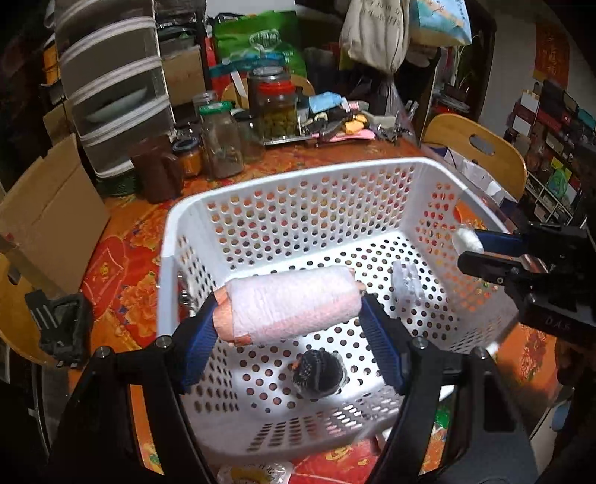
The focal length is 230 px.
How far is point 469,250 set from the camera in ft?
0.45

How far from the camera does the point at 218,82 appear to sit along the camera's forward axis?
0.75 metres

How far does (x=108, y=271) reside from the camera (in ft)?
0.93

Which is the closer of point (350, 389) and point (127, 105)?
point (350, 389)

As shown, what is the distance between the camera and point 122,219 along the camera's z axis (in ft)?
1.19

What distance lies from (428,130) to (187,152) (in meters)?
0.72

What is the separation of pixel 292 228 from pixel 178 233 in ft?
0.42

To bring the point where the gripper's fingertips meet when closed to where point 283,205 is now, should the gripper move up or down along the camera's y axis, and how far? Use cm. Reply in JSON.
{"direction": "up", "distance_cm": 6.7}

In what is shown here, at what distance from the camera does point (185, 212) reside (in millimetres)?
186

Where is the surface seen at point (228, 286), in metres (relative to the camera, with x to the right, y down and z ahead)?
(-0.030, 0.024, 0.105)

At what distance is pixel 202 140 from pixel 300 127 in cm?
23.4

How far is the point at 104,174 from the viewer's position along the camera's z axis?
36.5cm

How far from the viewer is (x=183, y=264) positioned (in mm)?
167

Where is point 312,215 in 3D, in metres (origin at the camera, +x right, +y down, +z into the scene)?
(0.022, -0.024, 0.254)

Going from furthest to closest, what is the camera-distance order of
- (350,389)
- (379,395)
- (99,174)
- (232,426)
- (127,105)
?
(99,174), (127,105), (350,389), (379,395), (232,426)

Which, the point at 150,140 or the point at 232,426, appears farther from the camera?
the point at 150,140

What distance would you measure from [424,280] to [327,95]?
0.53m

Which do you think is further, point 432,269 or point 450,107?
point 450,107

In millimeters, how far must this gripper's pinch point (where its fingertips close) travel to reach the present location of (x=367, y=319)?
47

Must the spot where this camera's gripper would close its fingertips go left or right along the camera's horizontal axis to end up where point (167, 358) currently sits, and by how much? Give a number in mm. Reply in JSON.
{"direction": "left", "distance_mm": 43}

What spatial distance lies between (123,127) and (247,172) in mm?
283

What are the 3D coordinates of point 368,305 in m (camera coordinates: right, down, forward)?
(0.036, 0.033, 0.101)

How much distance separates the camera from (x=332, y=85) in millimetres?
924

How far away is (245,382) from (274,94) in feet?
1.71

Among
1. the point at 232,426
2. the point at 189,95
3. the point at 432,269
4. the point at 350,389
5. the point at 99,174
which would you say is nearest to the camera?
the point at 232,426

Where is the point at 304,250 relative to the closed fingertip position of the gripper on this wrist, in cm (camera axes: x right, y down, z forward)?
(1.5, -1.8, 15.6)

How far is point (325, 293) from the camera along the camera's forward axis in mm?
107
